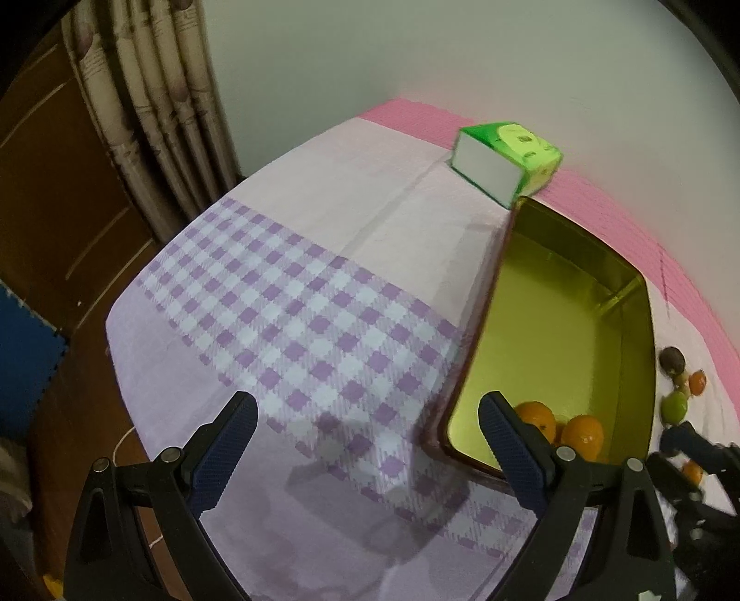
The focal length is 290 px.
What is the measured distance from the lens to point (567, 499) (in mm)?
46

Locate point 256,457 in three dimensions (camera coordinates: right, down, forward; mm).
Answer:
(-74, 95, 161)

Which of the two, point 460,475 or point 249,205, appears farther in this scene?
point 249,205

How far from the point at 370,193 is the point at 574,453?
28.2 centimetres

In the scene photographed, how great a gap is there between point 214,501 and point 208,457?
0.02 metres

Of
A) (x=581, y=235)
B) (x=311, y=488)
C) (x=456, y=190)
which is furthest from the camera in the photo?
(x=456, y=190)

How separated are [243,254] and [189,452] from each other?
0.21m

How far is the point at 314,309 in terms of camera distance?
0.697 ft

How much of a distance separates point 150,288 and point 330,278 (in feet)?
0.60

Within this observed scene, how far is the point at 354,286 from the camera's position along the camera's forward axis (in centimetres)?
22.3

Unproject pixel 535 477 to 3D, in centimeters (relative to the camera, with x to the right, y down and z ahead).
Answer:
(4.7, 4.6, 6.1)

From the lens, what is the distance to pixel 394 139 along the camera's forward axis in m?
0.34

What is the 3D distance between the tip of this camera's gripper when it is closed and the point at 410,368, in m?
0.07

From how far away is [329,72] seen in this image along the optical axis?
0.45 metres

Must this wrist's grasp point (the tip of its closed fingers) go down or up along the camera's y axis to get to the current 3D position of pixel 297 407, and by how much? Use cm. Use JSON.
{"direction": "down", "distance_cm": 2.7}

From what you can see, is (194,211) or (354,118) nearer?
(354,118)

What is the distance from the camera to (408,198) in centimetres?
27.9

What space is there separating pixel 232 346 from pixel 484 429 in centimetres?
17.9

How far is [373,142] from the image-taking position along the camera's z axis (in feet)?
1.10

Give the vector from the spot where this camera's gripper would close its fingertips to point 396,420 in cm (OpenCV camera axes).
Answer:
(1.9, 3.5, 4.7)

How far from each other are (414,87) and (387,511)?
61.1 centimetres

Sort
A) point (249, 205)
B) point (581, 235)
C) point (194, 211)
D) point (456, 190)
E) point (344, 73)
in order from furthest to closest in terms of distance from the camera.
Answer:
point (194, 211) → point (344, 73) → point (456, 190) → point (249, 205) → point (581, 235)

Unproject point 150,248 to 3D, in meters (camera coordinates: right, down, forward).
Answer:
(-0.930, -0.281, 0.935)

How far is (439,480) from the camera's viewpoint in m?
0.16

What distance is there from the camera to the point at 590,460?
0.444ft

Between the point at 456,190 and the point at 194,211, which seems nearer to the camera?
the point at 456,190

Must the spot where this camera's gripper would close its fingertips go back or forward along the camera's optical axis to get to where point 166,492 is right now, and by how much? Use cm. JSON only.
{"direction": "back", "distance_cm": 8.3}
